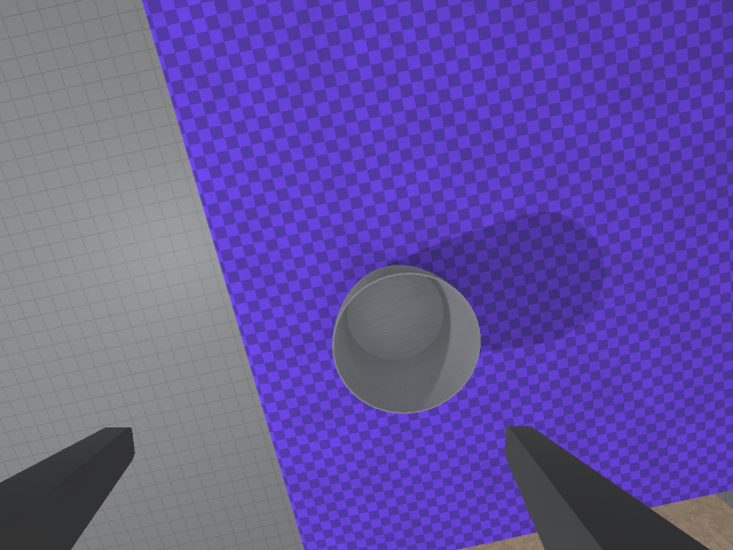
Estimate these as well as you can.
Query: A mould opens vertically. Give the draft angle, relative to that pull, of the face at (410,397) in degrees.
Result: 4
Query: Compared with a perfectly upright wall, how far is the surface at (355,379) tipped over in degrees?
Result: 4
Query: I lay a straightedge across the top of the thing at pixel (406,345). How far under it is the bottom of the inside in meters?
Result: 0.093
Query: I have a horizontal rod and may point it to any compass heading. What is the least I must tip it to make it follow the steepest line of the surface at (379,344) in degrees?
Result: 0
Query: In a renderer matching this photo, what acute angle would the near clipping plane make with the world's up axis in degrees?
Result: 78
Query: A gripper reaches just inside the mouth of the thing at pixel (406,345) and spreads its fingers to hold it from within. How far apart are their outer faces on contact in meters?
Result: 0.129
